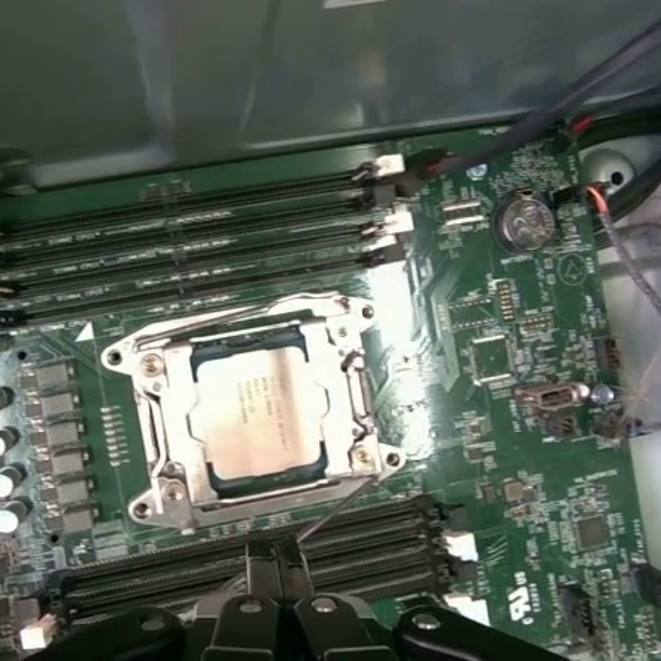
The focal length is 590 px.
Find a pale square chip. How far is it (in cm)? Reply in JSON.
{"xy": [262, 405], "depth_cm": 20.7}
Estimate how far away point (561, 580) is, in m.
0.225
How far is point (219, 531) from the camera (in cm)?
21.2
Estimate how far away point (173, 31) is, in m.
0.122
